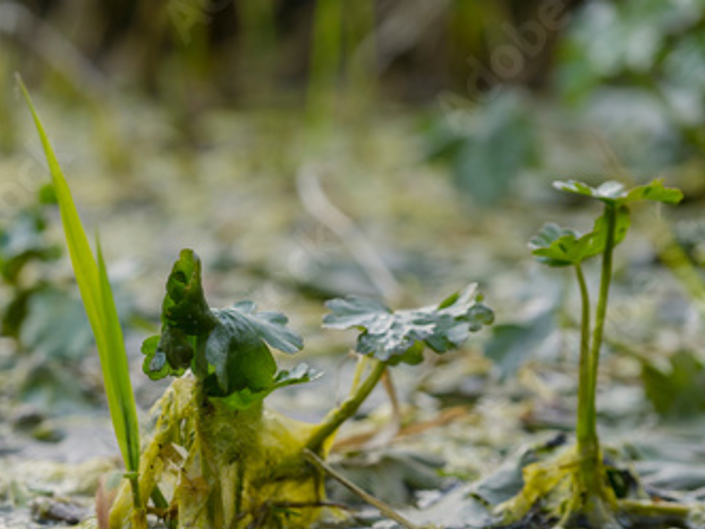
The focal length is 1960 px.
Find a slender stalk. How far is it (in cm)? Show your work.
Pixel: (597, 336)
Endpoints: (589, 457), (612, 205)
Apparent size = sqrt((612 - 589)^2 + (457 - 205)^2) = 253 px
Real size ≈ 7.1 cm
Distance from the camera = focal length * real size / apparent size = 1960 * 7.1 / 253 = 55.0 cm
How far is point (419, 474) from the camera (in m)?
0.60
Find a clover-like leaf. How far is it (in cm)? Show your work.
Pixel: (410, 326)
Endpoints: (325, 326), (491, 319)
Apparent size = sqrt((491 - 325)^2 + (326 - 319)^2) = 166 px
Real size ≈ 4.3 cm
Distance from the camera = focal length * real size / apparent size = 1960 * 4.3 / 166 = 50.8 cm
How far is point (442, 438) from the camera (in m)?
0.66
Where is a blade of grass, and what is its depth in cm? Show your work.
Pixel: (94, 302)
Endpoints: (18, 77), (136, 468)
Apparent size = sqrt((136 - 18)^2 + (468 - 77)^2) = 408 px
Real size ≈ 10.4 cm
Distance from the camera = focal length * real size / apparent size = 1960 * 10.4 / 408 = 50.0 cm
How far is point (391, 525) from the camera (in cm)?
56.4
